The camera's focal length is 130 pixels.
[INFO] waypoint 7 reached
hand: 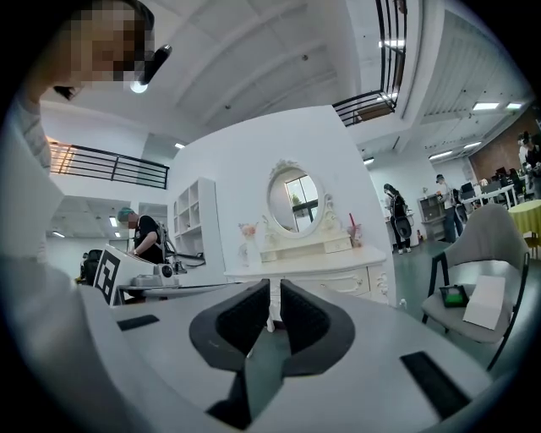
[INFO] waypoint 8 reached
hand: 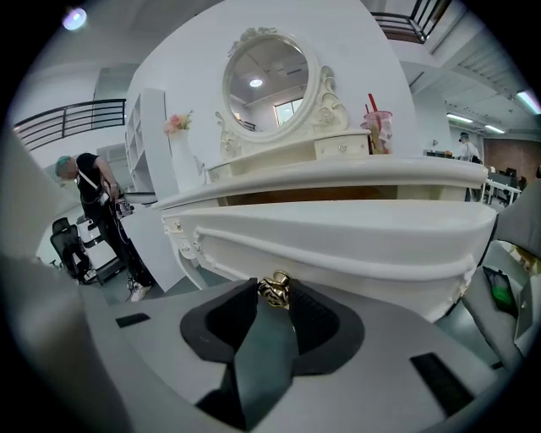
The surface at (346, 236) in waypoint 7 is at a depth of 73 cm.
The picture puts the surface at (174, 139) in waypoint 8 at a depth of 36 cm.
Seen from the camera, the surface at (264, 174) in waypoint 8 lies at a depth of 18 cm.
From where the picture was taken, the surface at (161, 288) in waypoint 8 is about 87 cm away.
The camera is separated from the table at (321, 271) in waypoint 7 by 52 cm.
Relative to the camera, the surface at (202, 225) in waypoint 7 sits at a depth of 140 cm.
